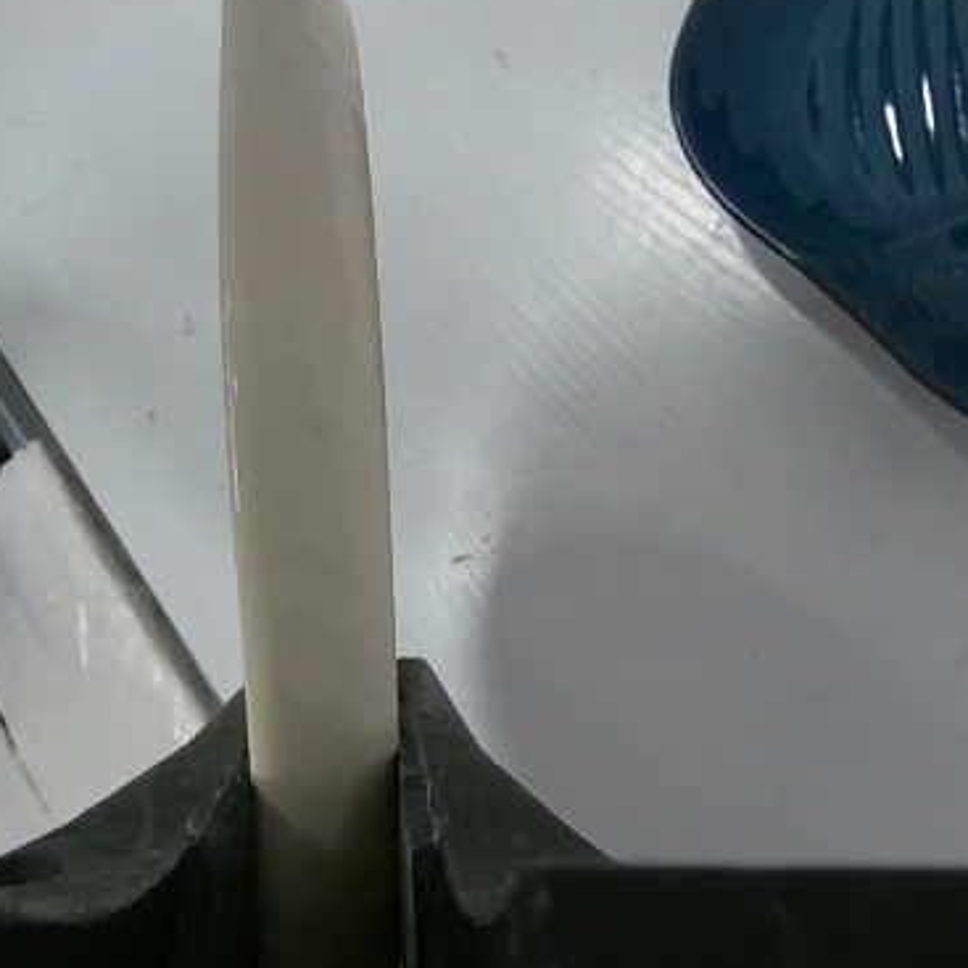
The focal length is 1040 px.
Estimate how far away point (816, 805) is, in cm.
28.1
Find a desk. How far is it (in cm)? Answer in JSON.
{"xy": [629, 581], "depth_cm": 31.6}
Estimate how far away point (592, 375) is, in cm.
33.0
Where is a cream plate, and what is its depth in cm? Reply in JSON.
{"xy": [307, 449], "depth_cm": 10.0}
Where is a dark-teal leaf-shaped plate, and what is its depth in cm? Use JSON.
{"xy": [958, 172], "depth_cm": 25.6}
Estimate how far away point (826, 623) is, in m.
0.285
